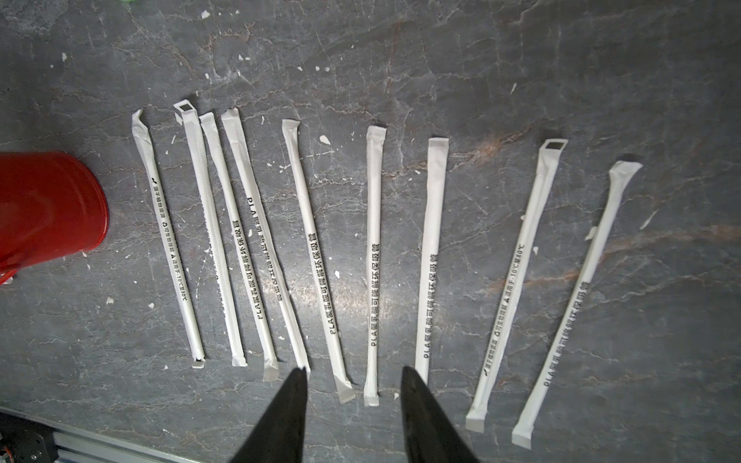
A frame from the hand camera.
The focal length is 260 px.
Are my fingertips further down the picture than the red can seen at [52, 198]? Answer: yes
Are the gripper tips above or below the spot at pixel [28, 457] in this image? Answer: above
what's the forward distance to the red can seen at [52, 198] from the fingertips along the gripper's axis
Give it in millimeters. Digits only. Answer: 136
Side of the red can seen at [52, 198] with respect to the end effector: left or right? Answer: left
